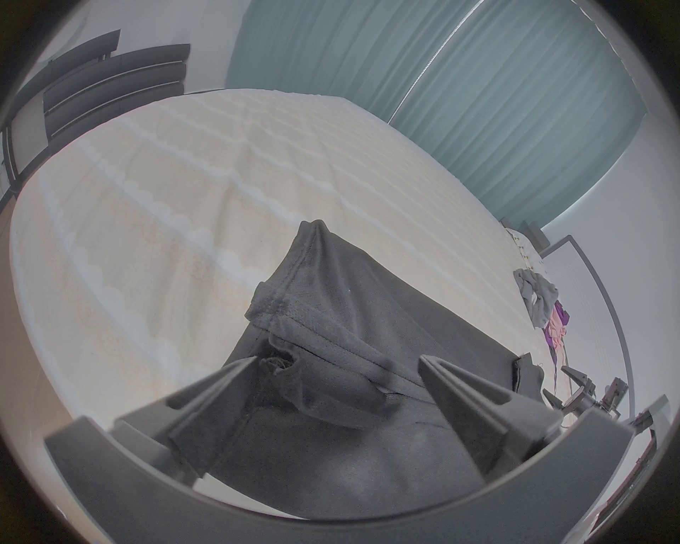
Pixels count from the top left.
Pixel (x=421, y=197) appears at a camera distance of 381 mm.
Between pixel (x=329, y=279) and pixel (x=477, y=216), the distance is 800 mm.
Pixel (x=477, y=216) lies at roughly 636 mm from the camera.
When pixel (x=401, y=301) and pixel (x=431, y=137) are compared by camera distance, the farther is pixel (x=431, y=137).
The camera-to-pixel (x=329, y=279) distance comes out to 151 mm.
